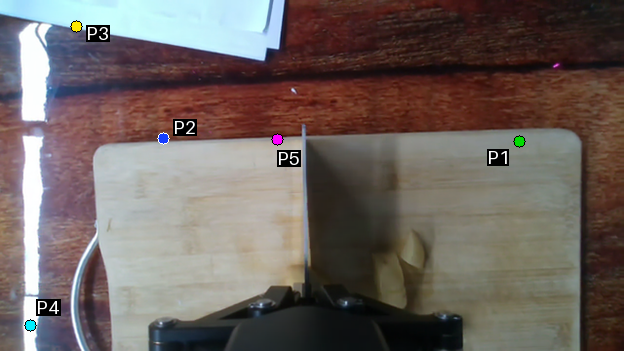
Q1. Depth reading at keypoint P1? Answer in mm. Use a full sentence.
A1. Looking through the camera, keypoint P1 is about 306 millimetres away.

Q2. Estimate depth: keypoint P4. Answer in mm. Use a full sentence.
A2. The image puts keypoint P4 at a depth of 324 millimetres.

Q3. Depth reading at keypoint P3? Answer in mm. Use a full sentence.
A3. The camera sees keypoint P3 at a depth of 311 millimetres.

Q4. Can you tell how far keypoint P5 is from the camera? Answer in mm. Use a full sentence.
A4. The distance between the camera and keypoint P5 comes out to 303 millimetres.

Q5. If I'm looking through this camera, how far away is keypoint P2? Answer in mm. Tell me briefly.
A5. The depth of keypoint P2 is 318 millimetres.

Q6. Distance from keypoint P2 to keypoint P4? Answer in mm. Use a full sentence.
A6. Measured in 3D, the distance from keypoint P4 to keypoint P2 is 169 millimetres.

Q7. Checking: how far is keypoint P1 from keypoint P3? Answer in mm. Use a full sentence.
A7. Measured in 3D, the distance from keypoint P1 to keypoint P3 is 320 millimetres.

